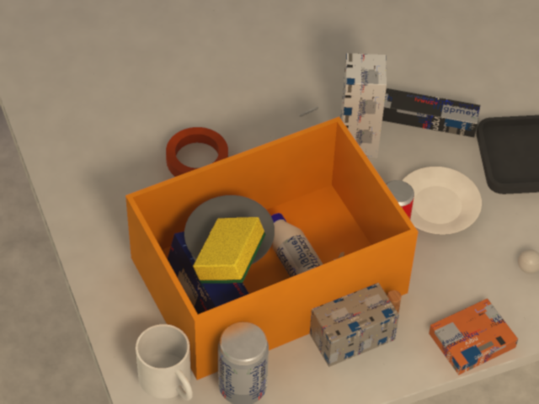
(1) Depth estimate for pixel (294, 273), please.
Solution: 2.42 m
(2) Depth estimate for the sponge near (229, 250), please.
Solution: 2.28 m
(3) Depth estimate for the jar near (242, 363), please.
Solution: 2.22 m
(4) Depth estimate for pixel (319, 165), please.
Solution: 2.52 m
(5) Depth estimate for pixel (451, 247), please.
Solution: 2.51 m
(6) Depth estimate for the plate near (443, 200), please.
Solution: 2.57 m
